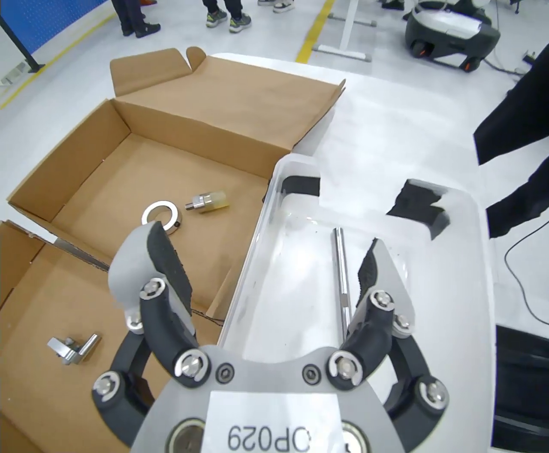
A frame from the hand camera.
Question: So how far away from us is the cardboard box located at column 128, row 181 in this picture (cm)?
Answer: 32.4

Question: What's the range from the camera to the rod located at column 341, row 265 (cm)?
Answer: 25.7

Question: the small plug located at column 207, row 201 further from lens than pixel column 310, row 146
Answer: no

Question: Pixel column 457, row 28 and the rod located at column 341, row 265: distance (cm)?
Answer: 229.7

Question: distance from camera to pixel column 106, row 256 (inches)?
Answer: 10.2

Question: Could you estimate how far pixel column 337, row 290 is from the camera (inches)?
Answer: 9.8

